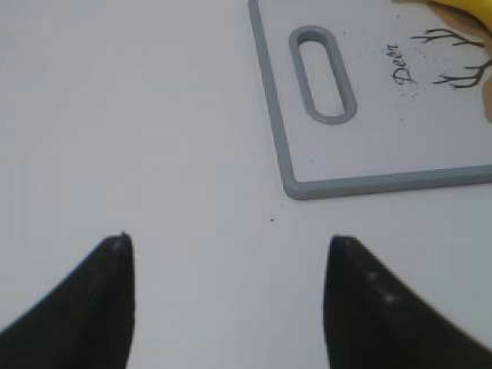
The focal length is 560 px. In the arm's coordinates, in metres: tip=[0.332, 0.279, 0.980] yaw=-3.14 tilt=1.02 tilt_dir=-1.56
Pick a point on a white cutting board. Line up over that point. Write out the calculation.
White cutting board: pixel (417, 134)
Spot straight below the gripper: below the picture
Error right in the picture ≈ 0.139 m
Error up in the picture ≈ 0.208 m
Picture right, in the arm's axes = (cos(yaw), sin(yaw)) = (cos(-3.14), sin(-3.14)) = (-1.000, -0.002)
Picture up, in the arm's axes = (-sin(yaw), cos(yaw)) = (0.002, -1.000)
Move = error right × picture right + error up × picture up = 0.139 × (-1.000, -0.002) + 0.208 × (0.002, -1.000) = (-0.139, -0.208) m
Target = tip + move = (0.332, 0.279) + (-0.139, -0.208) = (0.193, 0.071) m
Length of the move = √((-0.139)² + (-0.208)²) = 0.250 m
Lined up before the move (within 0.02 m)? 0.250 ≥ 0.02, so no
